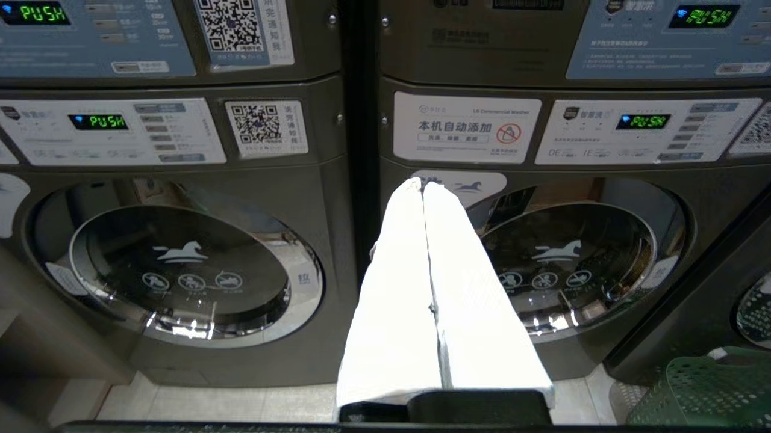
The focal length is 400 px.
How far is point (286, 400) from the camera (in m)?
1.20
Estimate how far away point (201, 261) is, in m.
0.78
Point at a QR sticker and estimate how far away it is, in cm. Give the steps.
Position in the image: (231, 26)
Edges: (203, 26), (259, 26)
Apparent span = 259 − 203 = 56 px
Actual span ≈ 6.3 cm
Distance from the camera = focal length × actual span / apparent span = 400 × 6.3 / 56 = 45.0 cm
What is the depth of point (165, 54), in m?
0.46
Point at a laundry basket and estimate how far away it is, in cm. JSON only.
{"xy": [711, 391], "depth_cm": 109.3}
